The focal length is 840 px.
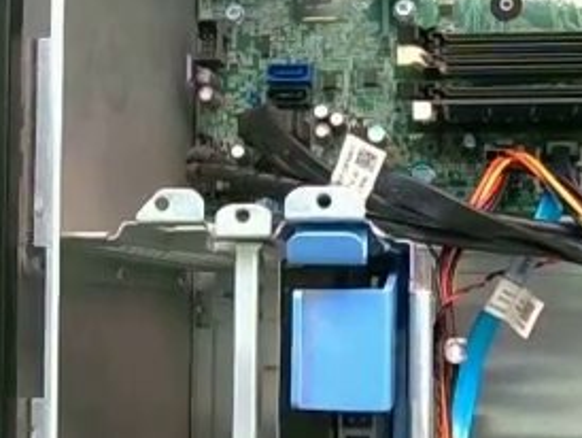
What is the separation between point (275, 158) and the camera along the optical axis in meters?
0.281

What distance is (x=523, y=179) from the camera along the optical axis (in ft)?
1.026

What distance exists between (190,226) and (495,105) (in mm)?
142

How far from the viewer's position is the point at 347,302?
0.181m

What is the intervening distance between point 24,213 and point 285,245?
5.5 centimetres

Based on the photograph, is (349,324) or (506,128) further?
(506,128)

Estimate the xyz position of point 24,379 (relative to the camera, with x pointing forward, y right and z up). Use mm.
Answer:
(181, -56, -34)

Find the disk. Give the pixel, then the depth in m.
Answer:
[345,334], 0.180 m

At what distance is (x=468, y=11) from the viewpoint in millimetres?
325

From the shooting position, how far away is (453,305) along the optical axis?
0.890ft

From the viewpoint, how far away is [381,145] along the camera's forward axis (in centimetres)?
32.2

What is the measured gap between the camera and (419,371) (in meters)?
0.187

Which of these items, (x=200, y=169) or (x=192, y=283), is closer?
(x=200, y=169)

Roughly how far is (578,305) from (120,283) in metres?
0.173

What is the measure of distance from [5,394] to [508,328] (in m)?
0.207

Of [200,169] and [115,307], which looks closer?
[115,307]

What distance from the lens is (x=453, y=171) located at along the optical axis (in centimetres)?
31.8

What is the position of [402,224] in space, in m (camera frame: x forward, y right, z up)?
(0.260, 0.035, -0.002)
